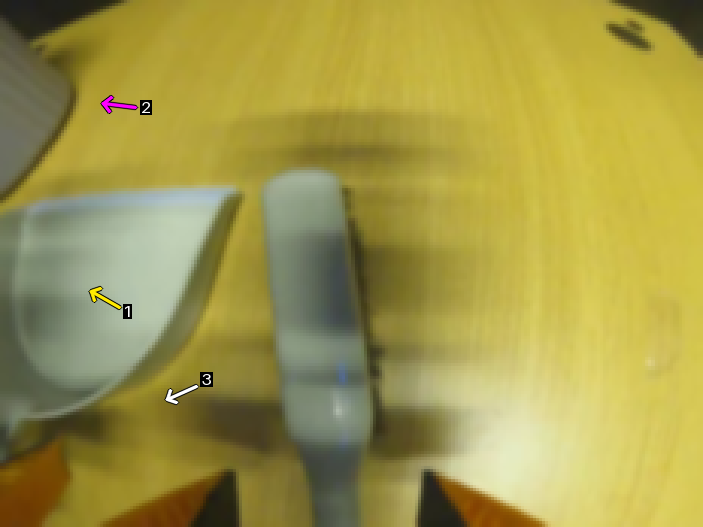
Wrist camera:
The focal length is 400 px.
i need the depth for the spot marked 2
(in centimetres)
23.7 cm
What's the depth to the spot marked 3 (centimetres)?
17.1 cm
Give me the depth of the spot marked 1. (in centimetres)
19.6 cm
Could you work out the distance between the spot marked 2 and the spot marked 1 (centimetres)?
17.0 cm
